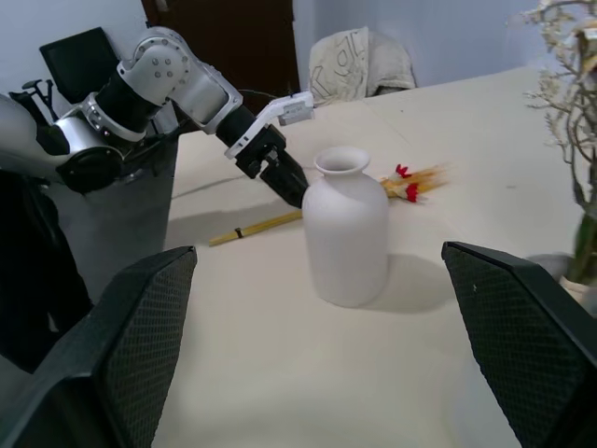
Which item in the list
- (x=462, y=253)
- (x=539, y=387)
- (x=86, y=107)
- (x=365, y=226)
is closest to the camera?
(x=539, y=387)

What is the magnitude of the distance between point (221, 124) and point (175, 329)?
1.200 feet

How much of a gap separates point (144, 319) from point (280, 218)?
39.4 centimetres

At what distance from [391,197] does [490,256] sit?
0.404 m

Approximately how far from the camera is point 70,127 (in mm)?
379

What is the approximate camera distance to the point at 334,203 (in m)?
0.295

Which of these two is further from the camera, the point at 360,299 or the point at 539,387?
the point at 360,299

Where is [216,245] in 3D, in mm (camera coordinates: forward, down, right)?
(445, 27, -90)

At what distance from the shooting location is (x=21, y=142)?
0.340 metres

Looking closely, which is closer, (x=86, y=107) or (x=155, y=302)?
(x=155, y=302)

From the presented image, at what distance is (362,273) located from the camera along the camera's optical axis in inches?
12.79

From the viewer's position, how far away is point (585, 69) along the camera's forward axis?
0.471ft

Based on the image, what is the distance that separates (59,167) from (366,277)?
0.325 metres

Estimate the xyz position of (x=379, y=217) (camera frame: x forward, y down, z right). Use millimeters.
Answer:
(302, -5, 71)

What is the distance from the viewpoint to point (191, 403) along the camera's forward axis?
0.291 metres

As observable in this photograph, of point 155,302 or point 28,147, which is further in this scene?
point 28,147

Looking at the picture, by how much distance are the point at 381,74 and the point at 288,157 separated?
1.009 metres

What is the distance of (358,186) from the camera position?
0.959ft

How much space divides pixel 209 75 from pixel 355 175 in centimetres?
21.7

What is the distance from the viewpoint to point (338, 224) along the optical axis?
297 millimetres

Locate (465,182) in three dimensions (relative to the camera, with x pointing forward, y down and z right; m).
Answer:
(0.483, -0.053, 0.228)

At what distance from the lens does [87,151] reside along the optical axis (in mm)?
378

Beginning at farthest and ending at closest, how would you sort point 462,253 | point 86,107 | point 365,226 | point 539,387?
point 86,107, point 365,226, point 462,253, point 539,387
